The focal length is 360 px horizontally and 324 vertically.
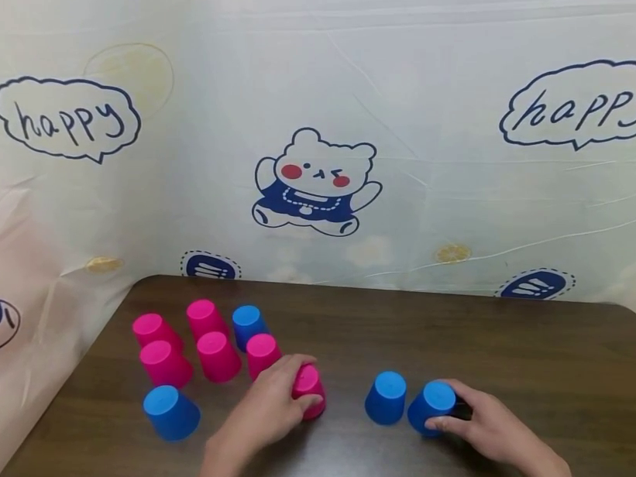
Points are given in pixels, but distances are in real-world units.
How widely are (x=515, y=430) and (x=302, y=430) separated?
11.27 inches

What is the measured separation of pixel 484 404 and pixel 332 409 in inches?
8.72

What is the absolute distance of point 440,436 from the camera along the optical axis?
0.503m

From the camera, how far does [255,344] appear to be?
0.540 meters

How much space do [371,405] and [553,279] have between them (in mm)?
432

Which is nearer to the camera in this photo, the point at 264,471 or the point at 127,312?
the point at 264,471

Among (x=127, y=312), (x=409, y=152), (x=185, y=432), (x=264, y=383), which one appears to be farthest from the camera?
(x=127, y=312)

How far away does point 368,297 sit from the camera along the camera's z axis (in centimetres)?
73.0

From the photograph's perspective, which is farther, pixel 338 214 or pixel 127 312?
pixel 127 312

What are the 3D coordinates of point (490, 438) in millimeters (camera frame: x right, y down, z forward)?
(205, 264, 410)

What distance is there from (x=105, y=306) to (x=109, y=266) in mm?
104

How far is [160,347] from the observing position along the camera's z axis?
0.547 metres

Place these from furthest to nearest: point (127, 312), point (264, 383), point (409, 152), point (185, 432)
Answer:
1. point (127, 312)
2. point (185, 432)
3. point (409, 152)
4. point (264, 383)

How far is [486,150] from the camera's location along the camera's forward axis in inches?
17.86

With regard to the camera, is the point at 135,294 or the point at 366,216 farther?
the point at 135,294

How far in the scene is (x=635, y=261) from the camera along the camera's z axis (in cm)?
60.7

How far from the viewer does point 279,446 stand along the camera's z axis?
50.8cm

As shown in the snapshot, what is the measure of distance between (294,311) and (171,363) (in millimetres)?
233

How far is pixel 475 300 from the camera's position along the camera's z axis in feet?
2.355

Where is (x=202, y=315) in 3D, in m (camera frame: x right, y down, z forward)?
(-0.186, 0.140, 0.599)

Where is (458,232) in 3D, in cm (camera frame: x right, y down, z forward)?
(22.8, -1.1, 57.6)

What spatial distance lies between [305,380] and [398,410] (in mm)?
160

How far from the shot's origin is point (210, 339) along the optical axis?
1.783 feet
